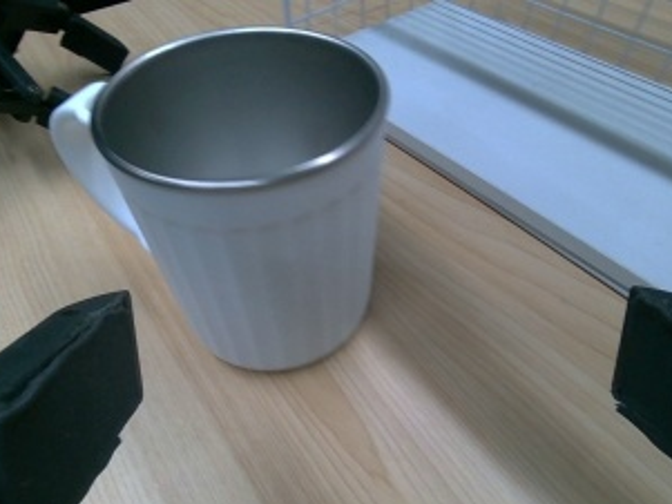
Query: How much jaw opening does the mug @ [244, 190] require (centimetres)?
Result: 7.4 centimetres
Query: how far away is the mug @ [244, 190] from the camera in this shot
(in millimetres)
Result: 118 millimetres
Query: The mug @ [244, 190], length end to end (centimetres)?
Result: 11.9 centimetres
